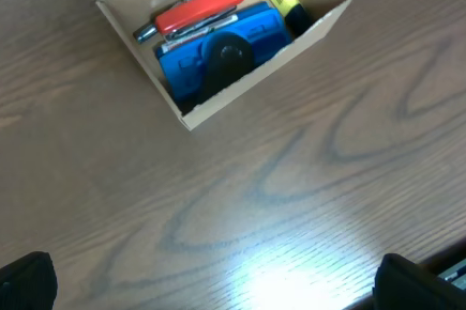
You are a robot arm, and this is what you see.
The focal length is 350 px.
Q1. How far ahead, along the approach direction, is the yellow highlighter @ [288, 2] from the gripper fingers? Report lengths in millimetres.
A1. About 348 millimetres, forward only.

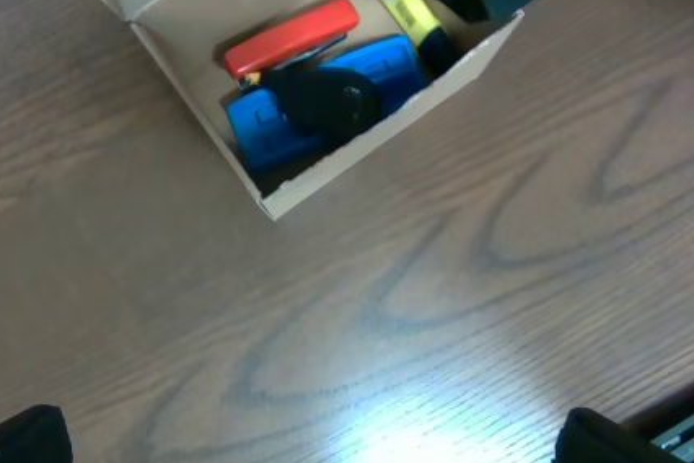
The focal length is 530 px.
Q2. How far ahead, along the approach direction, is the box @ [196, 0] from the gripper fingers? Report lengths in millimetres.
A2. About 308 millimetres, forward only.

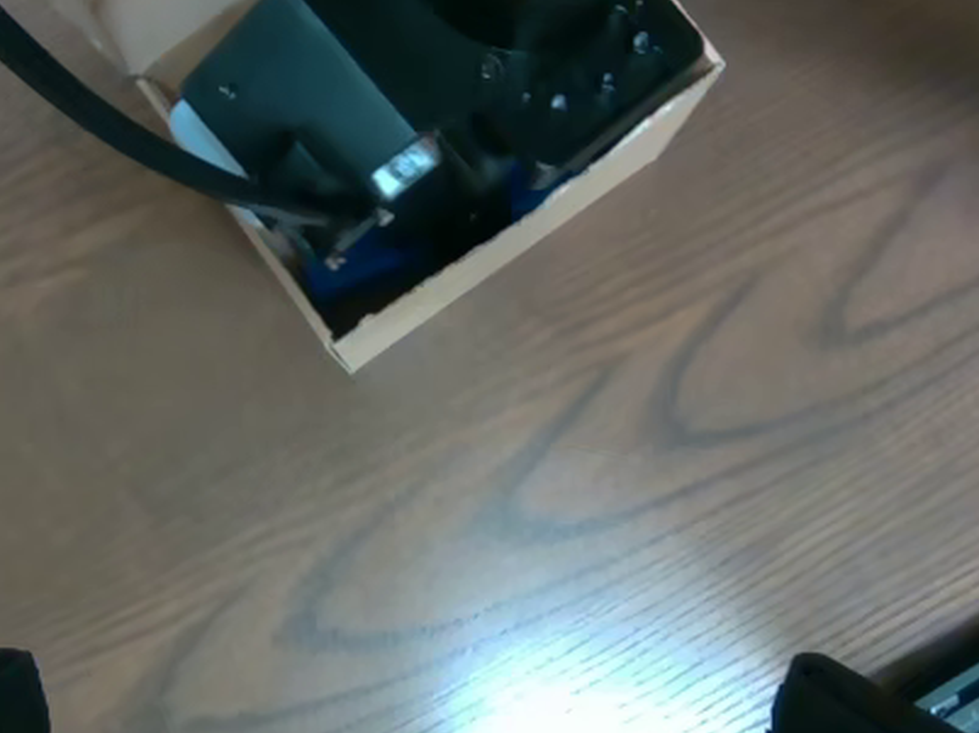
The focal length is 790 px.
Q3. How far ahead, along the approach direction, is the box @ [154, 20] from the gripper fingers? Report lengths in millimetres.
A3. About 282 millimetres, forward only.

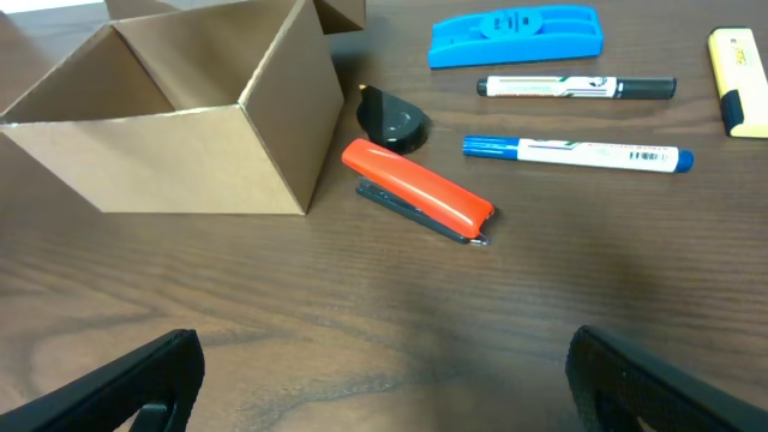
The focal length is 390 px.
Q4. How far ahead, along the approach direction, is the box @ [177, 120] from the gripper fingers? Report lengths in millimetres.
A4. About 149 millimetres, forward only.

